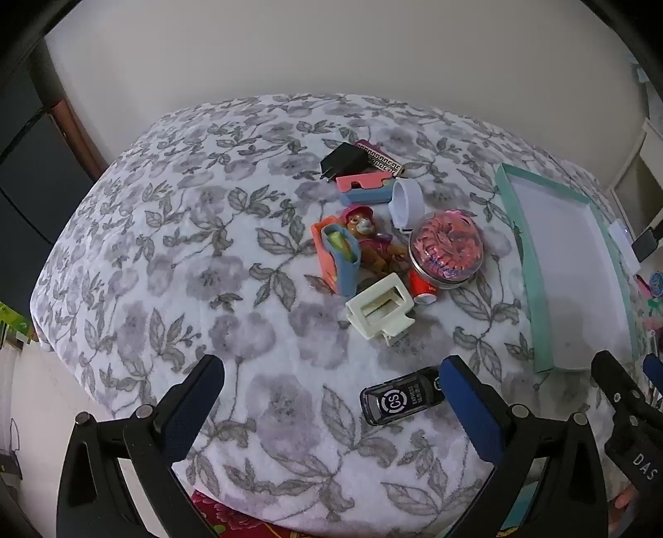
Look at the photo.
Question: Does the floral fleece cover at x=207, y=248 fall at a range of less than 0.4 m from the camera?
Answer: Yes

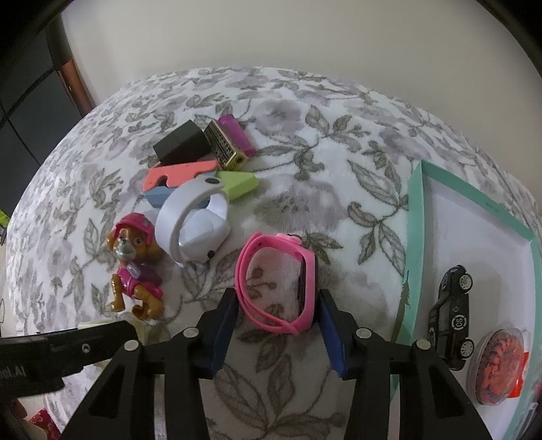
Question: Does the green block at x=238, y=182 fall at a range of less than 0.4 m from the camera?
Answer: Yes

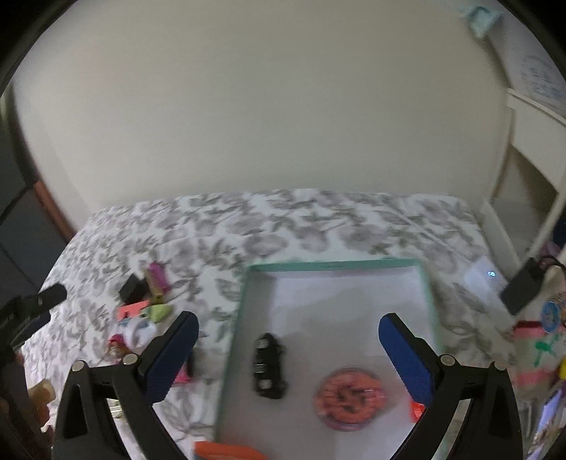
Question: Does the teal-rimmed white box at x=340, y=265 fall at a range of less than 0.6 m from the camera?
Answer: Yes

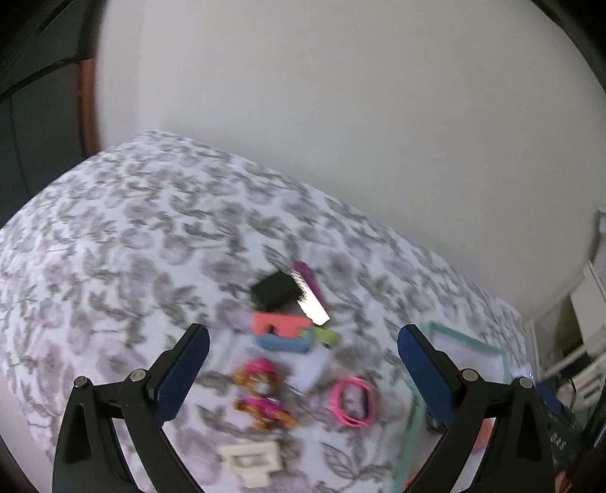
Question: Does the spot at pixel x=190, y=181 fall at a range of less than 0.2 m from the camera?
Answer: No

